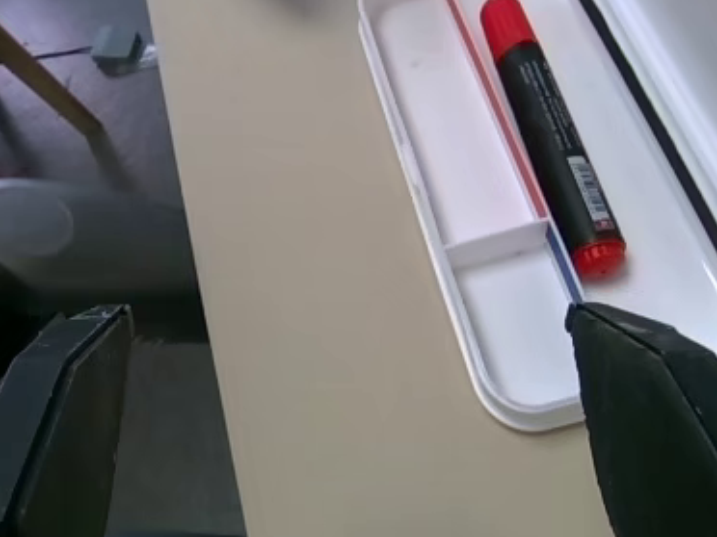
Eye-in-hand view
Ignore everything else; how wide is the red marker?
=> ~1.7 cm
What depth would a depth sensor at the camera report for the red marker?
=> ~26.7 cm
